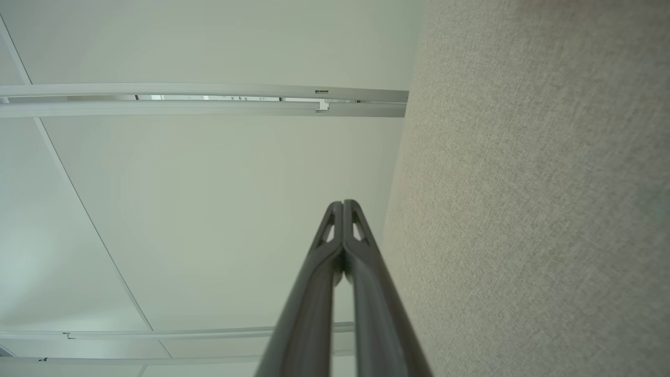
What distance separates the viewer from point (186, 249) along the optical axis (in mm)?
857

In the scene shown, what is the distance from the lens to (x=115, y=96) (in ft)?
2.009

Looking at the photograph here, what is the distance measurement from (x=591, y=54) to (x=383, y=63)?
22.97 inches

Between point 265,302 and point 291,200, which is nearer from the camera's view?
point 291,200

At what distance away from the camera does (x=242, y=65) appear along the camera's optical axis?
634 millimetres

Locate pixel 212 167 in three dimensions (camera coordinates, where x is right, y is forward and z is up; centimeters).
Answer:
(-34.8, 72.9, 5.9)

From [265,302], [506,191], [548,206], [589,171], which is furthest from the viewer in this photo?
[265,302]

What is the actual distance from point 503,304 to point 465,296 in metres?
0.043

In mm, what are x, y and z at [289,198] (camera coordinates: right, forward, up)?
(-140, 807, -33)

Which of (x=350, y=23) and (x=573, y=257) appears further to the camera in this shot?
(x=350, y=23)

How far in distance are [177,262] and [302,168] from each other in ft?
1.835

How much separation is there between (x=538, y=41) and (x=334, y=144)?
0.606 meters

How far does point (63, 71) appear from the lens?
588 mm

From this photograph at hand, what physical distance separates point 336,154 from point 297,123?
141 millimetres

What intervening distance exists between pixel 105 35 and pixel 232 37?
0.288 m

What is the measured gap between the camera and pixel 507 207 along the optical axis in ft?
0.540

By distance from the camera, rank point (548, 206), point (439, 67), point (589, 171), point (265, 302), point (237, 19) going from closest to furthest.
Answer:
1. point (589, 171)
2. point (548, 206)
3. point (439, 67)
4. point (237, 19)
5. point (265, 302)

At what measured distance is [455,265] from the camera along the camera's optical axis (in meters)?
0.224

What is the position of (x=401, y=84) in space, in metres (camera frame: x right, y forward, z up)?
(0.175, 0.663, 0.270)

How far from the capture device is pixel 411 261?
12.86 inches

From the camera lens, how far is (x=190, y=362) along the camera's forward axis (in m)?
1.134

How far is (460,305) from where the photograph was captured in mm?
218
